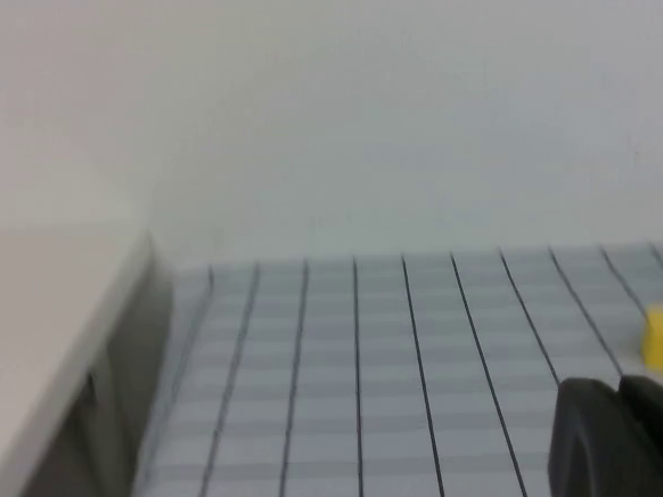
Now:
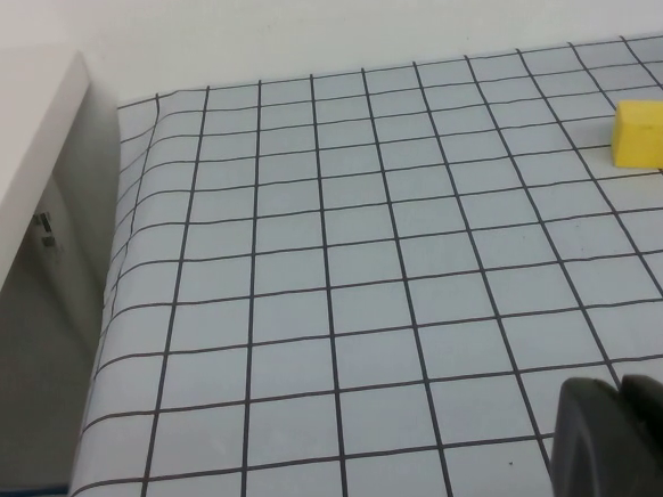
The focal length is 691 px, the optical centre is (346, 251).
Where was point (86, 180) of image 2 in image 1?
[134, 343]
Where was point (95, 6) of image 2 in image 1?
[168, 190]
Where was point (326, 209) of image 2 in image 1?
[362, 391]
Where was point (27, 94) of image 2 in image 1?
[97, 263]
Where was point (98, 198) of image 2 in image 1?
[143, 361]
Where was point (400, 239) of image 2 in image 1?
[433, 429]
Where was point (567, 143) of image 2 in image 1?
[599, 343]
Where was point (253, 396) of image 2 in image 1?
out of view
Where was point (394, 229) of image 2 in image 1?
[428, 418]
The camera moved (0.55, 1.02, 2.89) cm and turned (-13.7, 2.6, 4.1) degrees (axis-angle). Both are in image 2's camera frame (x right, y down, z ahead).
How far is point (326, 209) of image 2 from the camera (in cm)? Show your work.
Match in image 1: (362, 391)
Lens distortion: small
Without the rotation = (362, 391) rotated by (13.7, -2.6, -4.1) degrees = (334, 224)
Parallax in y = 224 − 209 = 15 px
Pixels from centre = 224 − 251 = -27 px
Depth = (focal length × move down − pixels from centre × move ahead) ÷ parallax = (691 × 1.02 − (-27) × 2.89) ÷ 15 = (704.82 − (-78.03)) ÷ 15 = 782.85 ÷ 15 = 52.2 cm
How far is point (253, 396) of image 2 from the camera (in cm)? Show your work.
Match in image 1: out of view, so can't triangulate
Depth by eye ≈ 39.5 cm
